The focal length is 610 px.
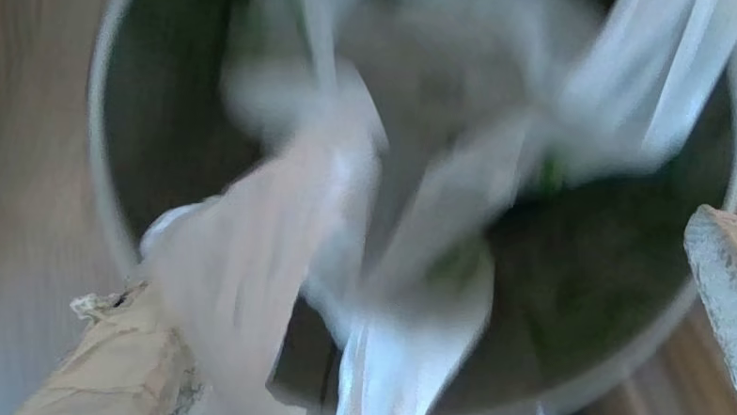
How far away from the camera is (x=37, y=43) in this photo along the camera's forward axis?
478 millimetres

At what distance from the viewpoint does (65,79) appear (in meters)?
0.488

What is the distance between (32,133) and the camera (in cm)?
50.7

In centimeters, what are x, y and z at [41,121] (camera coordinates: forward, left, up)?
(50.2, 25.3, 6.5)

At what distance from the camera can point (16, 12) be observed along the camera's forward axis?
1.545ft

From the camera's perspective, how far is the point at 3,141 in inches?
20.14

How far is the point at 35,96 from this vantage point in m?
0.495

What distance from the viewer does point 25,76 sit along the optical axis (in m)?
0.488

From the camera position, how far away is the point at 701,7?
169mm

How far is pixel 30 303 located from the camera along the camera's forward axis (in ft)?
1.898
